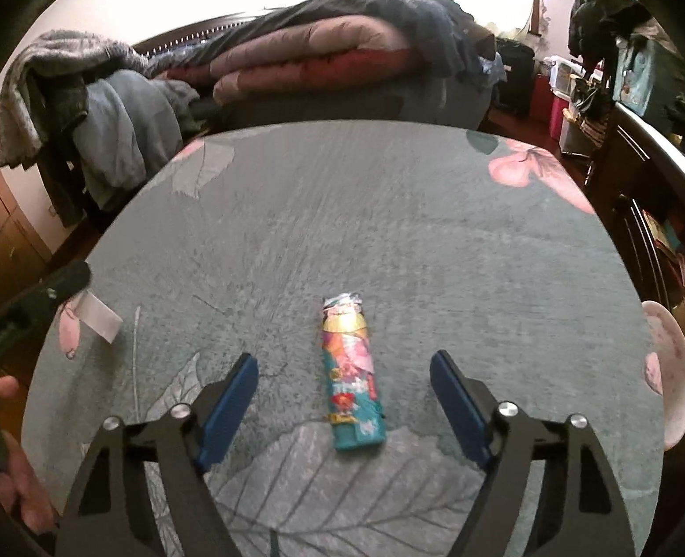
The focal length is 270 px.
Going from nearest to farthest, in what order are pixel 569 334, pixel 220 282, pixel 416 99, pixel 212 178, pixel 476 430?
pixel 476 430 < pixel 569 334 < pixel 220 282 < pixel 212 178 < pixel 416 99

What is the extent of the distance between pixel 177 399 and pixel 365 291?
128 mm

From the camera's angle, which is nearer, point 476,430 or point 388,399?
point 476,430

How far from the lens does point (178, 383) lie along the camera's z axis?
0.421ft

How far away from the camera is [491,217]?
18.8 cm

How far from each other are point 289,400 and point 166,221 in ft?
0.730

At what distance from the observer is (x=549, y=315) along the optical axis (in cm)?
13.1

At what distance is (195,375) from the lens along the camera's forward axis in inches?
5.18

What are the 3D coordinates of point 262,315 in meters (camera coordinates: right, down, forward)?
(-0.046, 0.021, 0.153)

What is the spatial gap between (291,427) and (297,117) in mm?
610

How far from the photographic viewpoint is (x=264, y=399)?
0.122m

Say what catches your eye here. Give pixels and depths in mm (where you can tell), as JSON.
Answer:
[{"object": "pink dish", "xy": [674, 374]}, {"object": "cloth", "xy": [389, 211], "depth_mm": 199}, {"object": "colourful snack packet", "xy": [352, 383], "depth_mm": 114}]

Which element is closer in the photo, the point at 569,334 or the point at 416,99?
the point at 569,334

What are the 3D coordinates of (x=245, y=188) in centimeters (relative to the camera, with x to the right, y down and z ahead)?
(-9.4, -8.8, 24.3)

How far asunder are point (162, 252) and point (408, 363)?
0.215 metres

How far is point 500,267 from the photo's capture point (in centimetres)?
15.7

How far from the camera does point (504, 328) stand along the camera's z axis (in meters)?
0.132

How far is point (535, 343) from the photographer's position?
12.2cm
